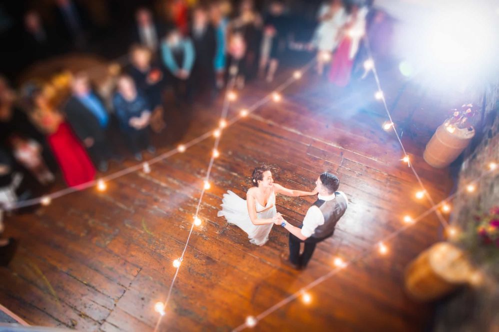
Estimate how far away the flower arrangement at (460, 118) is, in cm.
226.6
